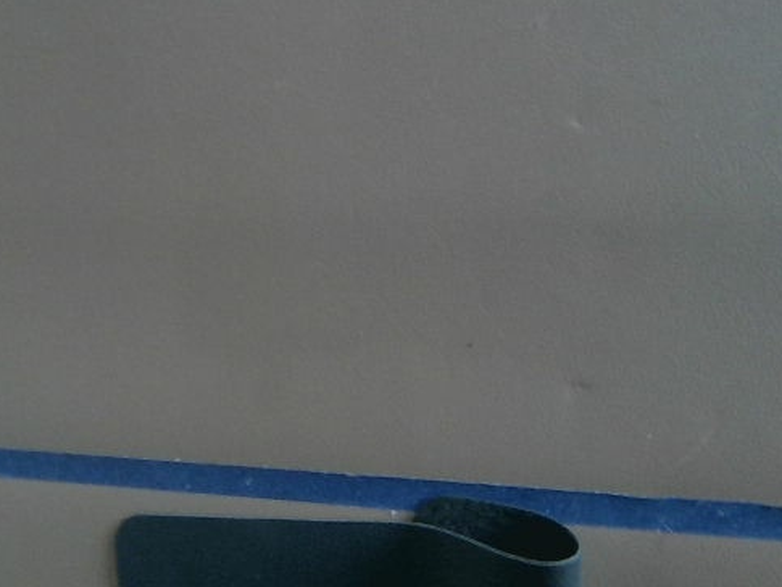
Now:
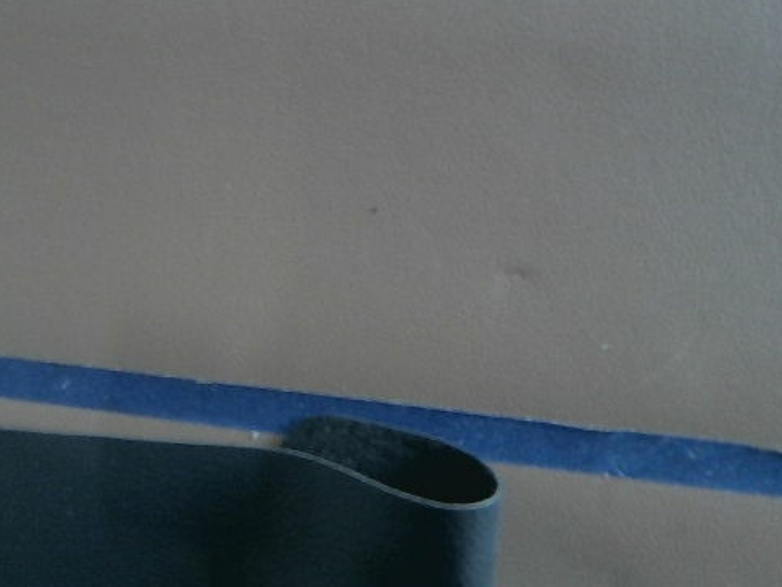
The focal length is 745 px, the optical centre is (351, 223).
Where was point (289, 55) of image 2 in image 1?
[400, 237]
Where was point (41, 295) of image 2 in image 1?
[227, 417]
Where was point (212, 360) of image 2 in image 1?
[357, 459]
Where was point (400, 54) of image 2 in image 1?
[481, 232]
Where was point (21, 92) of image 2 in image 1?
[205, 272]
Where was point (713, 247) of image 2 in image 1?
[722, 361]
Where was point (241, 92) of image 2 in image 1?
[366, 265]
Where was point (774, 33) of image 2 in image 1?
[752, 206]
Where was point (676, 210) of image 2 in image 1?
[693, 335]
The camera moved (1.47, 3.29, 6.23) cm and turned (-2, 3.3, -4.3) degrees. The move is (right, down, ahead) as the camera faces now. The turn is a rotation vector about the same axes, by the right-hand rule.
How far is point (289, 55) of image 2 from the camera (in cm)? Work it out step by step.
In image 1: (400, 237)
Lens distortion: small
With the camera's turn undone = (400, 237) rotated by (2, -3.3, 4.3) degrees = (357, 213)
Parallax in y = 213 - 55 = 158 px
Pixels from centre = 213 - 223 = -10 px
Depth = (focal length · move down - pixels from centre · move ahead) / parallax = (745 · 3.29 - (-10) · 6.23) / 158 = (2451.05 - (-62.3)) / 158 = 2513.35 / 158 = 15.9 cm
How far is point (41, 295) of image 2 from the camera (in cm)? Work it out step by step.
In image 1: (227, 417)
Lens distortion: small
With the camera's turn undone = (227, 417) rotated by (2, -3.3, 4.3) degrees = (170, 380)
Parallax in x = 170 - 41 = 129 px
Pixels from centre = 170 - 351 = -181 px
Depth = (focal length · move right - pixels from centre · move ahead) / parallax = (745 · 1.47 - (-181) · 6.23) / 129 = (1095.15 - (-1127.63)) / 129 = 2222.78 / 129 = 17.2 cm
